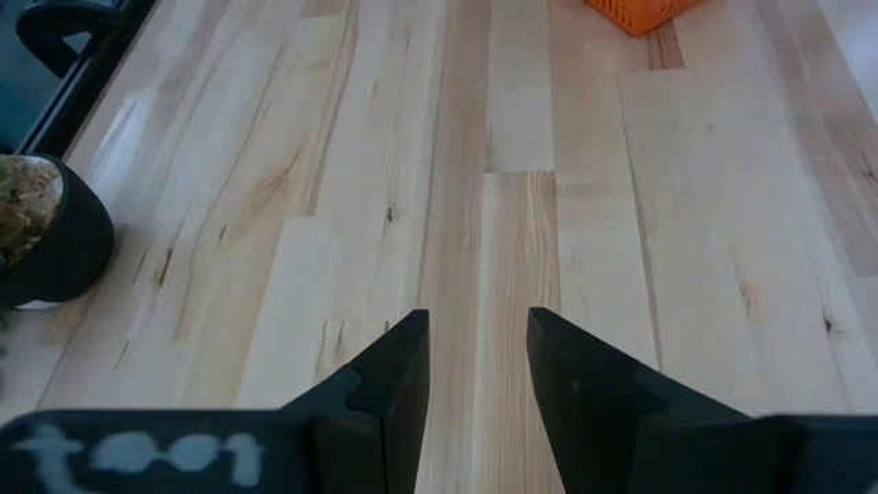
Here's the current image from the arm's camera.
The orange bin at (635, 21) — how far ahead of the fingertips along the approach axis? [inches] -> About 9.5 in.
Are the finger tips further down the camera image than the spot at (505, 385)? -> No.
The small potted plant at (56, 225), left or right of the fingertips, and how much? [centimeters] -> From here, 23.6 cm to the left.
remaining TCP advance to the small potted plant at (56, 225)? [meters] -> The small potted plant at (56, 225): 0.150 m.
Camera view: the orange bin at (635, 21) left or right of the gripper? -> The answer is right.
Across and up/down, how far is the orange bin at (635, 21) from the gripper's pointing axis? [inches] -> It's 4.8 in to the right and 4.0 in up in the gripper's frame.
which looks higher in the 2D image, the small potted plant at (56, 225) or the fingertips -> In the 2D image, the small potted plant at (56, 225) appears higher than the fingertips.
